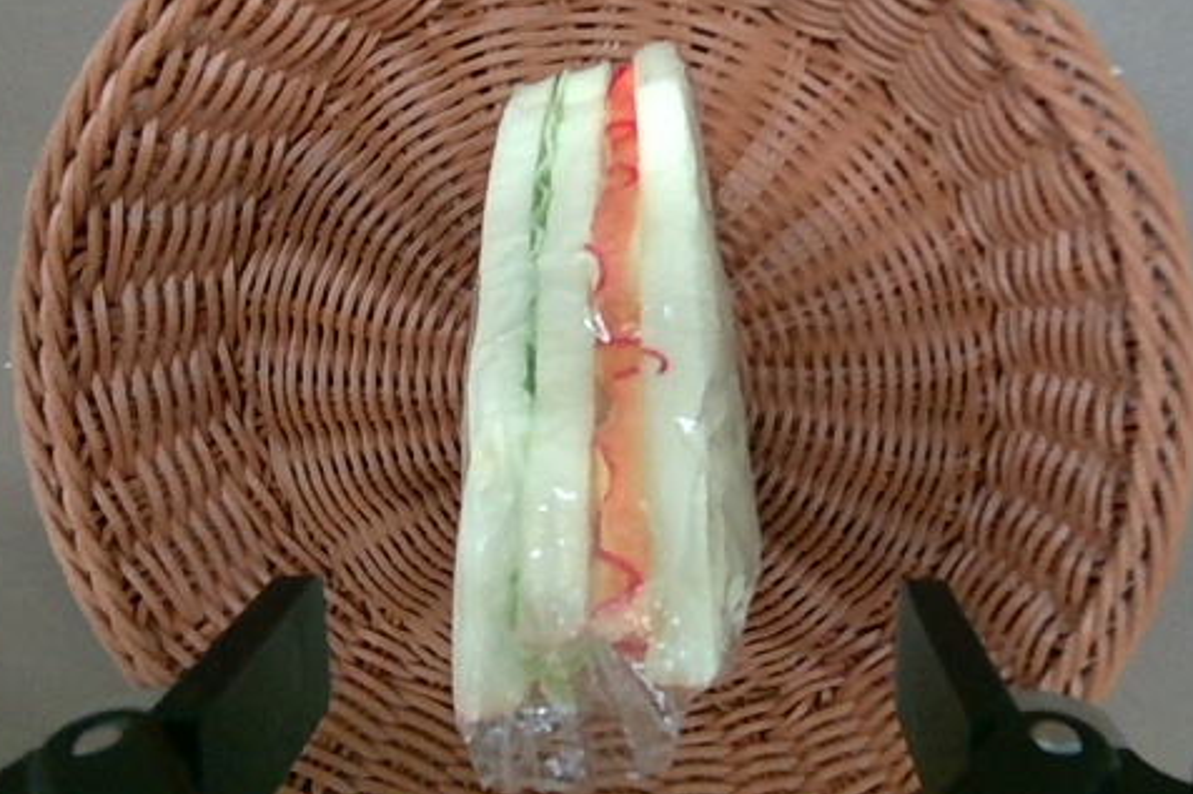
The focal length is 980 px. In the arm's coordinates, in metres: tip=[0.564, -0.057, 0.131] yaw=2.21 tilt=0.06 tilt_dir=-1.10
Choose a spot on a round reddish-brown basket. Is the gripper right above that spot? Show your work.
Round reddish-brown basket: at (961, 259)
Spot straight below the gripper: (623, 576)
Offset right in the picture ~ 0.082 m
Offset up in the picture ~ 0.041 m
Picture right, in the arm's axes = (cos(yaw), sin(yaw)) = (cos(2.21), sin(2.21)) = (-0.597, 0.803)
Picture up, in the arm's axes = (-sin(yaw), cos(yaw)) = (-0.803, -0.597)
Move = offset right * picture right + offset up * picture up = 0.082 * (-0.597, 0.803) + 0.041 * (-0.803, -0.597) = (-0.082, 0.041) m
Goal = tip + move = (0.564, -0.057) + (-0.082, 0.041) = (0.482, -0.016) m
Distance to move = sqrt((-0.082)**2 + 0.041**2) = 0.092 m
Lined up (within 0.02 m)? 0.092 >= 0.02, so no
